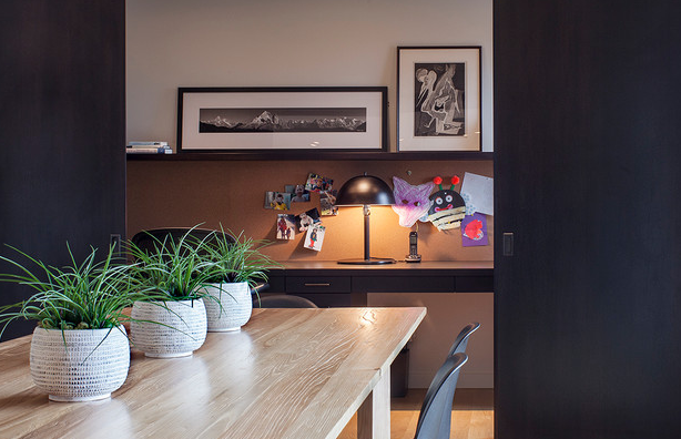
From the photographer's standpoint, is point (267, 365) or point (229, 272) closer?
point (267, 365)

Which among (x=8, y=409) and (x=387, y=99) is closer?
(x=8, y=409)

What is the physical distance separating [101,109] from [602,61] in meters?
2.37

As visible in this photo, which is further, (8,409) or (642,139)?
(642,139)

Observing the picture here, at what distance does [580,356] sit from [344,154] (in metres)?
1.93

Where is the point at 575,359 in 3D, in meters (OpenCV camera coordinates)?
(1.10, 0.65, 3.52)

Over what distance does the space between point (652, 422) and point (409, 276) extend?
150cm

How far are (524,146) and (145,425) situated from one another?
8.56ft

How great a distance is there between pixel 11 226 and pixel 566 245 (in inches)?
104

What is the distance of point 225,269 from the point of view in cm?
221

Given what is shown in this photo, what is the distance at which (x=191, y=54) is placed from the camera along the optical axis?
5.13m

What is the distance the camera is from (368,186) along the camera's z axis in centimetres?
464

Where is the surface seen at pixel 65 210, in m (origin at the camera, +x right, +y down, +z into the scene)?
(-1.30, -0.04, 3.74)

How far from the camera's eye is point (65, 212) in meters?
3.74

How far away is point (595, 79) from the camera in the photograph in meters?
3.51

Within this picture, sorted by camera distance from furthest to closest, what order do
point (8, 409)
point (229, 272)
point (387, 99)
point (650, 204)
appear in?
point (387, 99) → point (650, 204) → point (229, 272) → point (8, 409)

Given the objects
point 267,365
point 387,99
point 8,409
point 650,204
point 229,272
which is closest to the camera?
point 8,409

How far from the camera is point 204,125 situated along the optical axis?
5064 millimetres

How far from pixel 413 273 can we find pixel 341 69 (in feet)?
4.97

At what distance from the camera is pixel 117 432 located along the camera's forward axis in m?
1.27

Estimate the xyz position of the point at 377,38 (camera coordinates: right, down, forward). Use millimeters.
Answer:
(245, -1179, 4985)

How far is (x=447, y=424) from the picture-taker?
180 cm

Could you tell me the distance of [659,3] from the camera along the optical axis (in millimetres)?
3486
